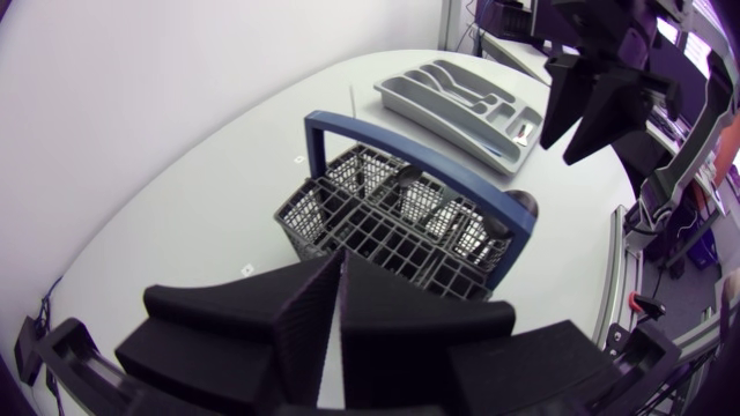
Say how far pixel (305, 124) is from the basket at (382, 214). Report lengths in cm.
Approximately 11.5 cm
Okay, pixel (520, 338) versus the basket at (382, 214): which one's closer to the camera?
Pixel (520, 338)
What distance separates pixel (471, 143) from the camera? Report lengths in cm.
Approximately 44.9 cm
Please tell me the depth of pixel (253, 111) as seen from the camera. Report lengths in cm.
Approximately 62.1 cm
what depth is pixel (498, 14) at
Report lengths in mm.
Approximately 961 mm
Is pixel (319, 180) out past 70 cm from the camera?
Nope
